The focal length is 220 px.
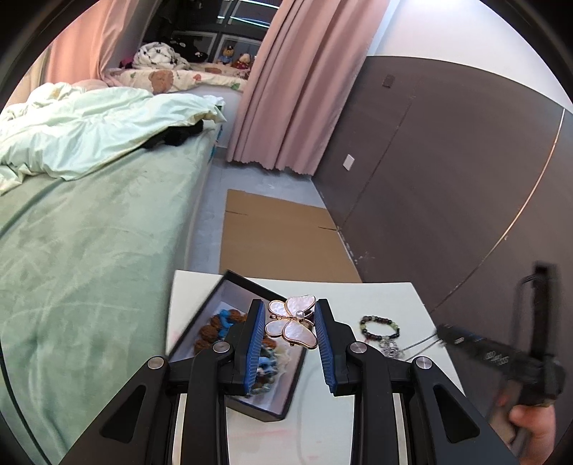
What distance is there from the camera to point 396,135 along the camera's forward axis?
2.965 feet

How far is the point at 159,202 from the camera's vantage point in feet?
1.140

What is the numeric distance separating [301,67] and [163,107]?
3.367 ft

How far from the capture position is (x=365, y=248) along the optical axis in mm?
1083

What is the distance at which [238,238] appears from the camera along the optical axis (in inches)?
39.44

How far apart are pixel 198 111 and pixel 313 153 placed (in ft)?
3.767

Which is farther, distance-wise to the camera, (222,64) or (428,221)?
(222,64)

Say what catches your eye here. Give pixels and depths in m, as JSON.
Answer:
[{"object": "black box", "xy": [265, 411], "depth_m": 0.132}, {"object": "butterfly brooch", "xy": [292, 321], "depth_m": 0.120}]

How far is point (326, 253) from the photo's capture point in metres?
1.135

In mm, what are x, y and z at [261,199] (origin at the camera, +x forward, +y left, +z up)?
(1305, 161, 297)

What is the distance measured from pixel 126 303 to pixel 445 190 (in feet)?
3.101

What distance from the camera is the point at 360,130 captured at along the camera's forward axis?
119.0 centimetres

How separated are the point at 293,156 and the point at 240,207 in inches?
26.55

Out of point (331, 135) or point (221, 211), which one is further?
point (331, 135)

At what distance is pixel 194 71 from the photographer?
1052mm

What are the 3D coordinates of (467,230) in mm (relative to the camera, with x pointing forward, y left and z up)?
(560, -606, 61)

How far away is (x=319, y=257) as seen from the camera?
1.097m
